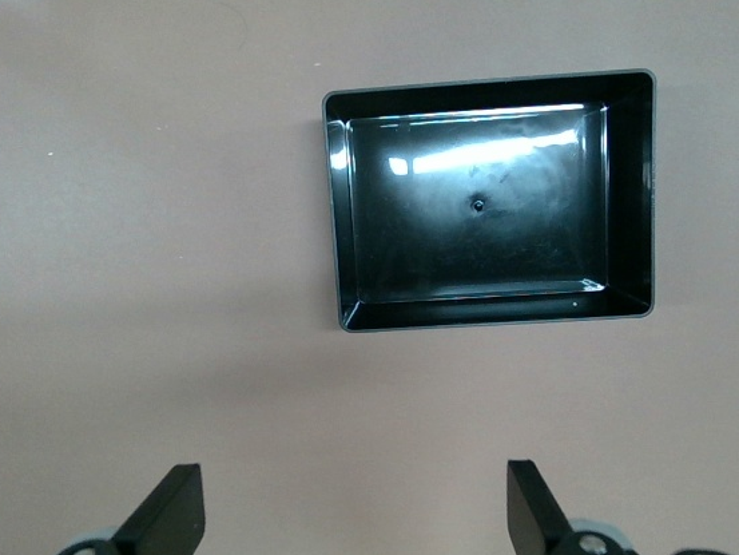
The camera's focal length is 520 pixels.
(1) From where this photo was taken, how far away is pixel (354, 206)? In centimetres, please. Reply in plain English.
Solution: It's about 62.0 cm away.
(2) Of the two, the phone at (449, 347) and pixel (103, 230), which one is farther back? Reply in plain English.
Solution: I can't answer that: there isn't a phone in the photo.
(3) Estimate depth: the box at (634, 201). In centimetres, please. Reply in plain English.
Solution: I'd say 54.3 cm.
